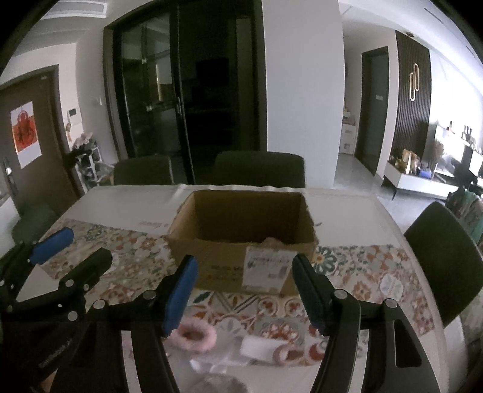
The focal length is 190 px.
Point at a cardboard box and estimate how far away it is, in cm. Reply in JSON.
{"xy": [215, 225], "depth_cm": 43.3}
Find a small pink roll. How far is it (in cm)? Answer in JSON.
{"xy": [195, 335], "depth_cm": 24.9}
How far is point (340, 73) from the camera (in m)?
0.974
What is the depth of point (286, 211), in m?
0.388
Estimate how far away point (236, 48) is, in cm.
110.0
